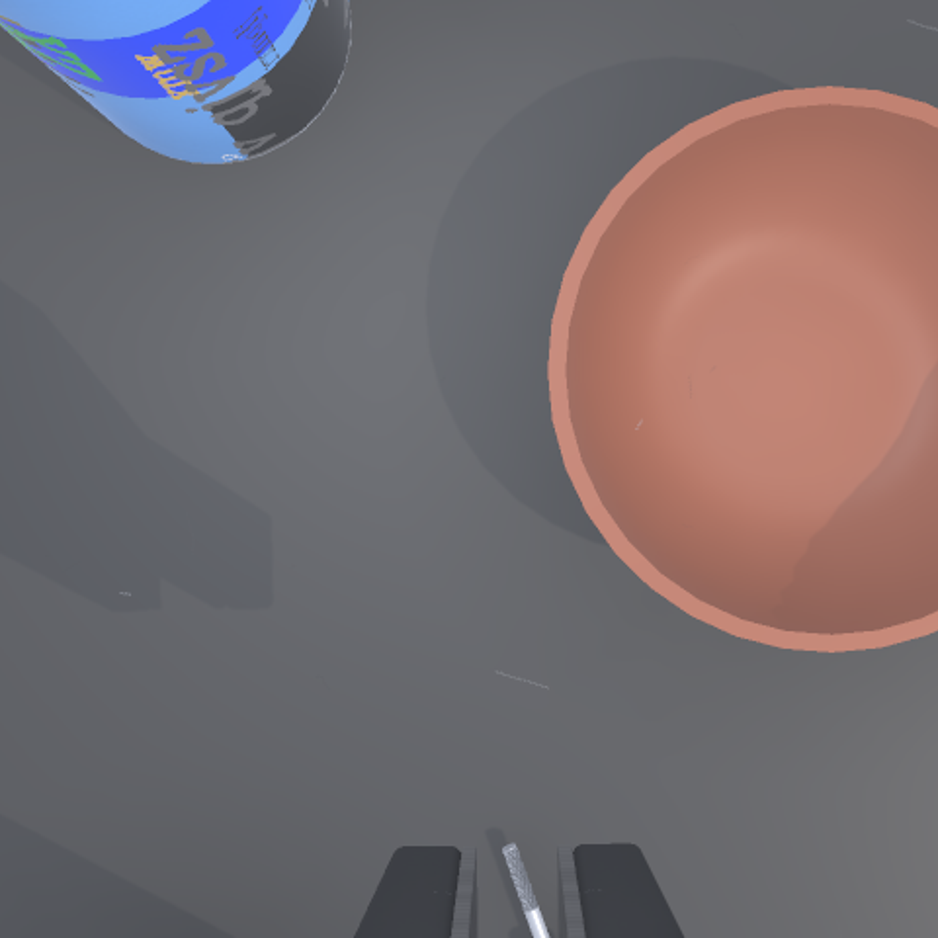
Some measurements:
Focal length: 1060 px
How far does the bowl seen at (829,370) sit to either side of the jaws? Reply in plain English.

Relative to the jaws, the side-to-side position of the bowl seen at (829,370) is 6.0 centimeters right.

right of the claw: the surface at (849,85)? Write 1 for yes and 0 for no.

1

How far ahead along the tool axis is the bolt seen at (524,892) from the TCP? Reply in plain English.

Only counting the approach direction, the bolt seen at (524,892) is forward of the fingertip plane by 7.0 centimeters.

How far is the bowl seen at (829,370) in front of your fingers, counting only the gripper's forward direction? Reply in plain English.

The forward distance from the fingertips along the gripper's pointing direction to the bowl seen at (829,370) is 7.2 centimeters.

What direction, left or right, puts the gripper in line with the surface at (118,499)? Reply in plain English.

Relative to my fingers, the surface at (118,499) is on my left.

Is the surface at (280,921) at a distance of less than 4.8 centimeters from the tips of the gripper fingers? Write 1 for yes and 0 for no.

0

